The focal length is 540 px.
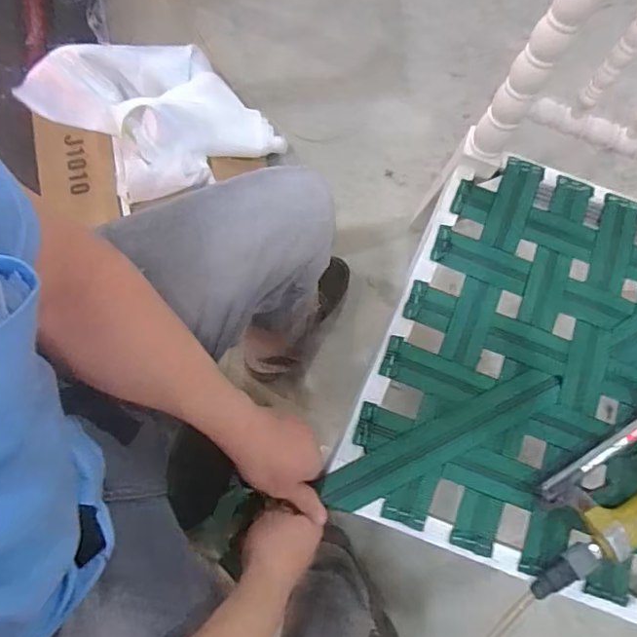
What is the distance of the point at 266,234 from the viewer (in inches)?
21.01

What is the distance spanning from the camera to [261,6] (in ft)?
3.810

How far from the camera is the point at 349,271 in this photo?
3.402ft

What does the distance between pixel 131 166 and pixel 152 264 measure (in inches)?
19.79

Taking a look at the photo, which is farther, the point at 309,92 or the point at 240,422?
the point at 309,92

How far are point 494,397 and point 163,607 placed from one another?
1.275 feet

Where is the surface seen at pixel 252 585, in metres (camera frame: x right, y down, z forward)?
(-0.058, 0.235, 0.498)

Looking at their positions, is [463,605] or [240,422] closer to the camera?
[240,422]

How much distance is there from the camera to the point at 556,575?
1.818ft

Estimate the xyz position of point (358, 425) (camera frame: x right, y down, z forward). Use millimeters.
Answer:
(44, 114, 597)

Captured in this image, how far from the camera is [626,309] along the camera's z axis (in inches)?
25.20

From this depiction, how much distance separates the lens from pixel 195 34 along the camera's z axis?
1.138 meters

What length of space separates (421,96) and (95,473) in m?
1.010

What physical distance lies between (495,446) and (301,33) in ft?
3.197

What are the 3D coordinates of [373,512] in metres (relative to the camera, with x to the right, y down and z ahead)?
(0.058, 0.202, 0.583)

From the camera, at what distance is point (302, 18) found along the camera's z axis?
1.166 meters

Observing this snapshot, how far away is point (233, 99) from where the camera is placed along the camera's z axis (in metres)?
1.015

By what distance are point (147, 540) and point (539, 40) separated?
576 mm

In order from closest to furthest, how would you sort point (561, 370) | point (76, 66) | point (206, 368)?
point (206, 368) → point (561, 370) → point (76, 66)

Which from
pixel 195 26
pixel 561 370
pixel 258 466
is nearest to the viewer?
pixel 258 466

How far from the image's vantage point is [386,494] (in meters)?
0.586

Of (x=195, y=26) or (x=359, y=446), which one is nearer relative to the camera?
(x=359, y=446)

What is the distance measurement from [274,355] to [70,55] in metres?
0.630
